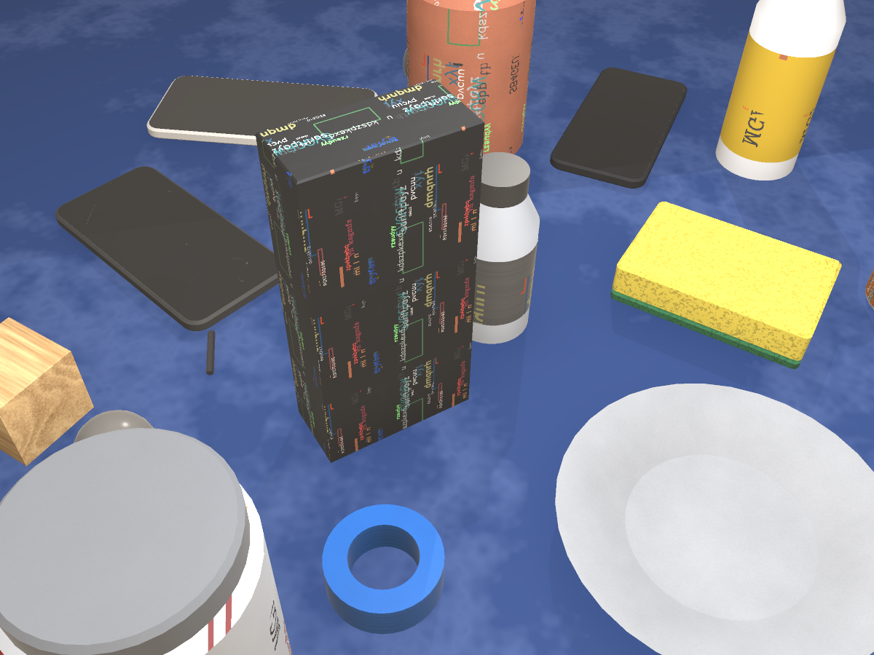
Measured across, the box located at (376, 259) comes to 9.0 centimetres.
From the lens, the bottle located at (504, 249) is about 46.1 centimetres away.
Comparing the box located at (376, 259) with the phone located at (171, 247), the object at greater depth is the phone.
